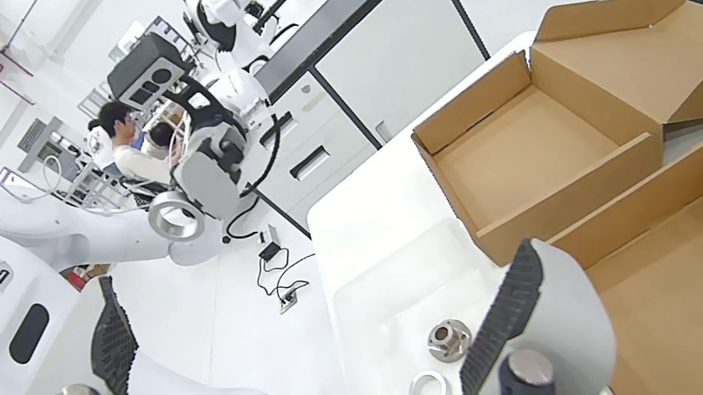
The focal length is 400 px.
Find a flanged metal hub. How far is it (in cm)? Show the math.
Position in the image: (448, 339)
Endpoints: (436, 359), (461, 322)
Span in pixels = sqrt((461 - 436)^2 + (359 - 322)^2) = 45 px
Physical span ≈ 5.5 cm
Distance from the camera = focal length * physical span / span in pixels = 400 * 5.5 / 45 = 48.9 cm
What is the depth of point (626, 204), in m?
0.39
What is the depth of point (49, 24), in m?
5.08
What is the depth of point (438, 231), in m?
0.50
